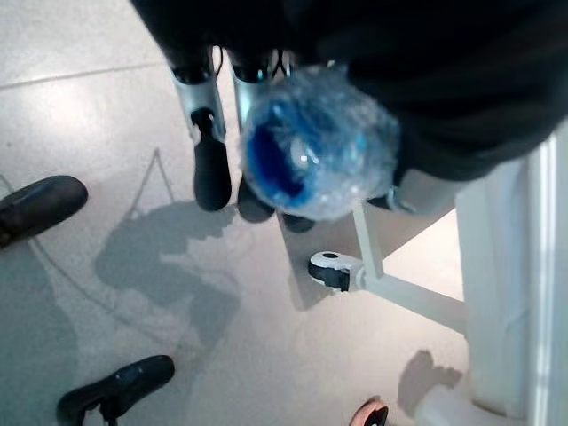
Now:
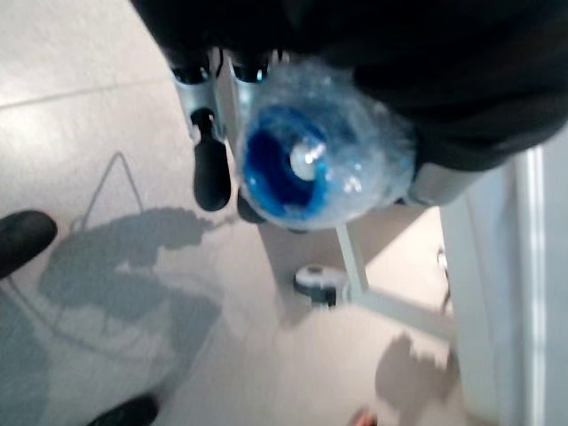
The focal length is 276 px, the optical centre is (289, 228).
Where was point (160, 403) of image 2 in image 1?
[174, 368]
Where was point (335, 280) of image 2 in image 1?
[349, 266]
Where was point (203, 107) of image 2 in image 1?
on the gripper
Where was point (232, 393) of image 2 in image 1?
[242, 367]
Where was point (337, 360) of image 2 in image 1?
[350, 349]
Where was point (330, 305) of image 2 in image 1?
[343, 291]
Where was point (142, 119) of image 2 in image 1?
[170, 97]
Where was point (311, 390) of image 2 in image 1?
[320, 374]
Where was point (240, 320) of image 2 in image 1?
[254, 299]
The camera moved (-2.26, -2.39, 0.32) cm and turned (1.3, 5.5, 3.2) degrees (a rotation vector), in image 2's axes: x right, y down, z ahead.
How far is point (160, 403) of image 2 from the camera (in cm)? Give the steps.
Same point in image 1: (174, 368)
Lens distortion: small
Corrected for the turn = (174, 368) rotated by (-1.3, -5.5, -3.2) degrees = (149, 390)
Disparity in y = 390 - 403 = -13 px
Pixels from centre = 390 - 228 = 162 px
Depth = (focal length * move down - pixels from centre * move ahead) / disparity = (276 * (-2.39) - 162 * 0.32) / (-13) = (-659.64 - 51.84) / (-13) = -711.48 / (-13) = 54.7 cm
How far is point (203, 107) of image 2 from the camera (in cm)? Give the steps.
Same point in image 1: it moves with the camera, so can't triangulate
Depth ~ 12.1 cm
